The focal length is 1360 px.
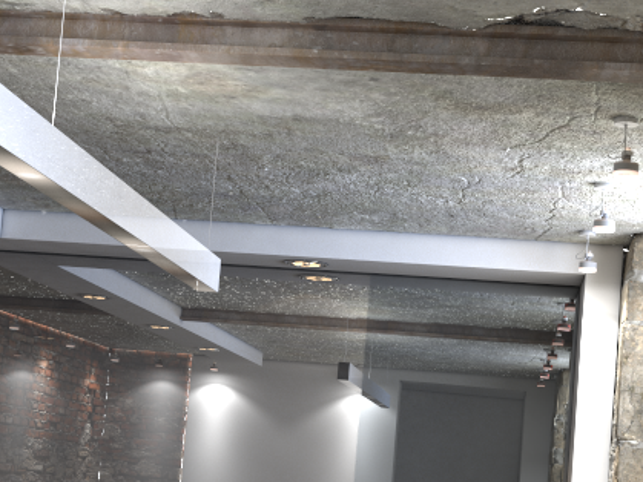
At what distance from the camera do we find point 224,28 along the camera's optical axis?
3.47 m

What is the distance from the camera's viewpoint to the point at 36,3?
346 cm

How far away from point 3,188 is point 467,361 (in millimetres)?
2244

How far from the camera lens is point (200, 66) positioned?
3868 millimetres

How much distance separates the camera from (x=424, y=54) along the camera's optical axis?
3346 mm

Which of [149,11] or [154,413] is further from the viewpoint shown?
[154,413]

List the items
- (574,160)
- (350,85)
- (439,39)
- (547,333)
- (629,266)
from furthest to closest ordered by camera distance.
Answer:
(547,333)
(629,266)
(574,160)
(350,85)
(439,39)

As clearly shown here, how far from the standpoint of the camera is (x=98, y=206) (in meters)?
3.27

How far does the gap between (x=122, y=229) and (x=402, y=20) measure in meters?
0.88

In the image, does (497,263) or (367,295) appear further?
(367,295)

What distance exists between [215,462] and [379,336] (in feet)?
3.26

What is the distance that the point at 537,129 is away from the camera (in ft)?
13.8

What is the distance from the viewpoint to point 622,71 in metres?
3.28

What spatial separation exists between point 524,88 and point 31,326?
3.64 m

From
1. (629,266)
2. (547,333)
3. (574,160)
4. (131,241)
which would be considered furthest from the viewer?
(547,333)

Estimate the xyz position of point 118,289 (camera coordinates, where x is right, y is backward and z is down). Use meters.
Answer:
(-0.99, -6.70, 0.24)

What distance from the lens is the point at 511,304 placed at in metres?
6.40

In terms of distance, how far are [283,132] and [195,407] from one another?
2.37 m

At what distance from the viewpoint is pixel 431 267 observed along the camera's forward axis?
619 centimetres

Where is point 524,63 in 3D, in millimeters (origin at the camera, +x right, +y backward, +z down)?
(487, -3311, -422)

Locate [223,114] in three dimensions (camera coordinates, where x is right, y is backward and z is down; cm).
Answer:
(-31, -435, -39)

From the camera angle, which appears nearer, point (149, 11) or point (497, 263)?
point (149, 11)

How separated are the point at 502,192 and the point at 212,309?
1.97 meters
